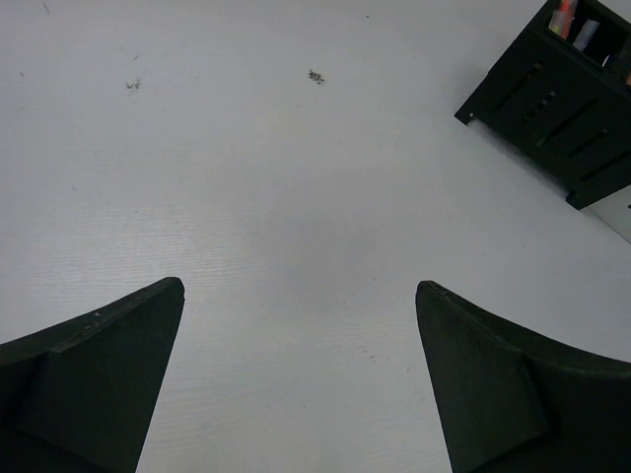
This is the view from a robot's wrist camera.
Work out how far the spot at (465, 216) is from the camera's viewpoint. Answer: 42.0 cm from the camera.
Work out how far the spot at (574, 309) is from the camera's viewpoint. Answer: 40.6 cm from the camera.
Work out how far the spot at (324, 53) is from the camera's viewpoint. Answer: 46.3 cm from the camera.
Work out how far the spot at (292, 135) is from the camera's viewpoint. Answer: 41.2 cm from the camera.
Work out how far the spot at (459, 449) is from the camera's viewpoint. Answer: 10.6 cm from the camera.
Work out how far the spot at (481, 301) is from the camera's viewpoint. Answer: 38.7 cm from the camera.
